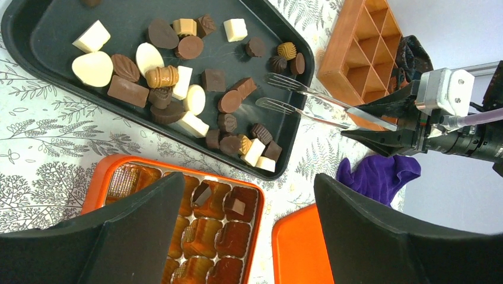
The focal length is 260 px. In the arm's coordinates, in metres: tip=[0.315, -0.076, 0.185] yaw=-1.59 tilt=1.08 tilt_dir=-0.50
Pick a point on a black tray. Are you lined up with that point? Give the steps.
Black tray: at (44, 23)
Spot straight below the gripper: (148, 164)
Error right in the picture ≈ -0.092 m
Error up in the picture ≈ 0.127 m
Picture right, in the arm's axes = (cos(yaw), sin(yaw)) = (cos(-1.59), sin(-1.59)) = (-0.019, -1.000)
Picture up, in the arm's axes = (-sin(yaw), cos(yaw)) = (1.000, -0.019)
Move = error right × picture right + error up × picture up = -0.092 × (-0.019, -1.000) + 0.127 × (1.000, -0.019) = (0.129, 0.090) m
Target = tip + move = (0.315, -0.076) + (0.129, 0.090) = (0.444, 0.014) m
Length of the move = √(0.129² + 0.090²) = 0.157 m
Lined up (within 0.02 m)? 0.157 ≥ 0.02, so no
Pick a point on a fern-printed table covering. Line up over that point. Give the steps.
Fern-printed table covering: at (60, 132)
Spot straight below the gripper: (148, 164)
Error right in the picture ≈ -0.080 m
Error up in the picture ≈ 0.031 m
Picture right, in the arm's axes = (cos(yaw), sin(yaw)) = (cos(-1.59), sin(-1.59)) = (-0.019, -1.000)
Picture up, in the arm's axes = (-sin(yaw), cos(yaw)) = (1.000, -0.019)
Move = error right × picture right + error up × picture up = -0.080 × (-0.019, -1.000) + 0.031 × (1.000, -0.019) = (0.033, 0.079) m
Target = tip + move = (0.315, -0.076) + (0.033, 0.079) = (0.348, 0.003) m
Length of the move = √(0.033² + 0.079²) = 0.086 m
Lined up before the move (within 0.02 m)? 0.086 ≥ 0.02, so no
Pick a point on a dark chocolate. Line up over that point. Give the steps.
Dark chocolate: at (126, 91)
Spot straight below the gripper: (148, 164)
Error right in the picture ≈ -0.028 m
Error up in the picture ≈ 0.074 m
Picture right, in the arm's axes = (cos(yaw), sin(yaw)) = (cos(-1.59), sin(-1.59)) = (-0.019, -1.000)
Picture up, in the arm's axes = (-sin(yaw), cos(yaw)) = (1.000, -0.019)
Move = error right × picture right + error up × picture up = -0.028 × (-0.019, -1.000) + 0.074 × (1.000, -0.019) = (0.075, 0.027) m
Target = tip + move = (0.315, -0.076) + (0.075, 0.027) = (0.390, -0.049) m
Length of the move = √(0.075² + 0.027²) = 0.080 m
Lined up before the move (within 0.02 m)? 0.080 ≥ 0.02, so no
